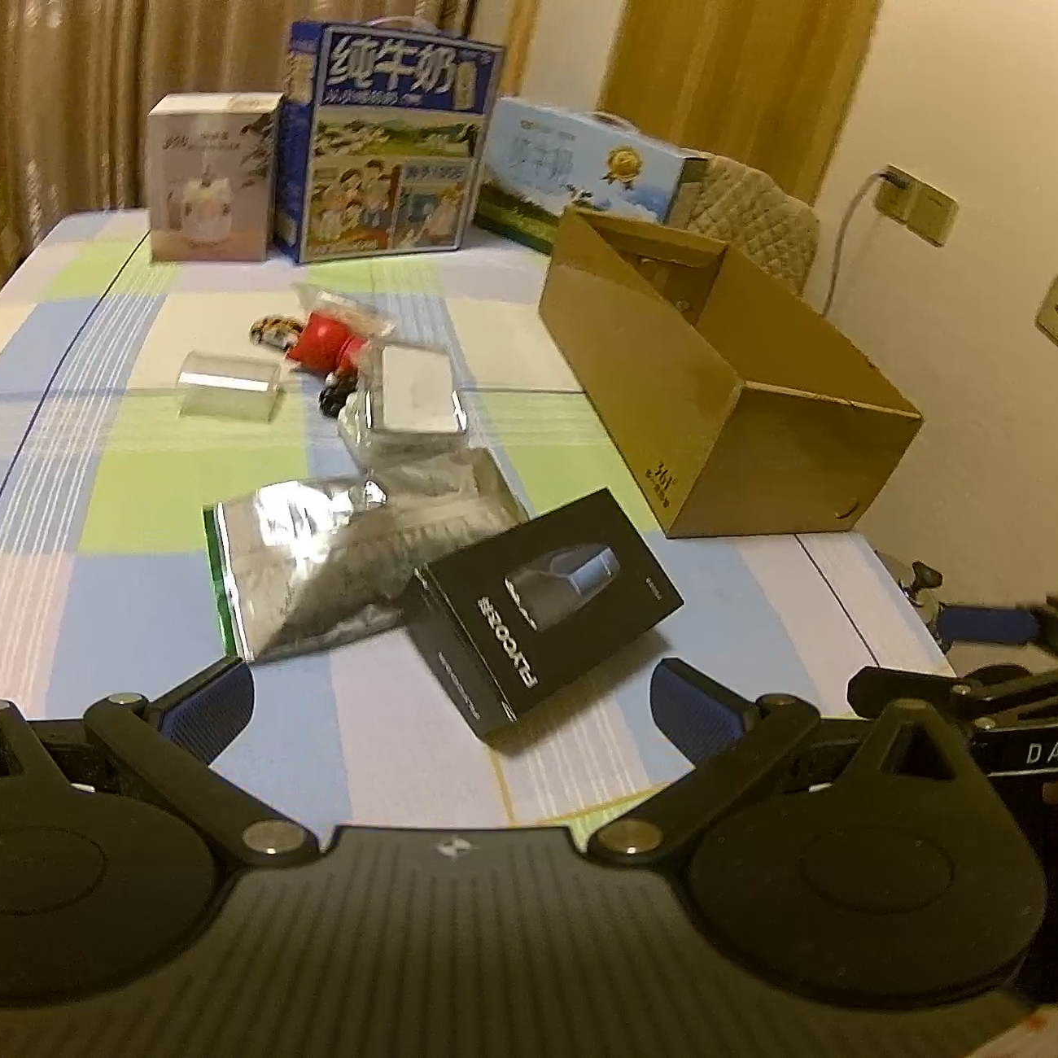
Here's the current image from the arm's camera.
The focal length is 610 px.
the depth move for the black FLYCO box @ column 508, row 618 to reach the blue milk carton case @ column 386, row 111, relative to the camera, is farther
Looking at the image, the blue milk carton case @ column 386, row 111 is positioned relative to the black FLYCO box @ column 508, row 618 in this vertical direction: up.
